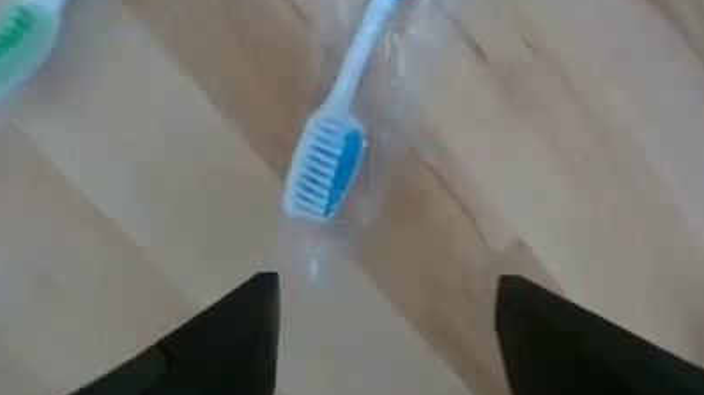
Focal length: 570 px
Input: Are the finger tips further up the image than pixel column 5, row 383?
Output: yes
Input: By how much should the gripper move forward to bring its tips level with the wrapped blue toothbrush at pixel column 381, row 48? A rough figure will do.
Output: 7 centimeters
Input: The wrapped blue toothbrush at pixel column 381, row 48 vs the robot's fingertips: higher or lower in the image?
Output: higher
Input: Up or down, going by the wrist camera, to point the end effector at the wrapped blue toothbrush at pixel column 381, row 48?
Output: up
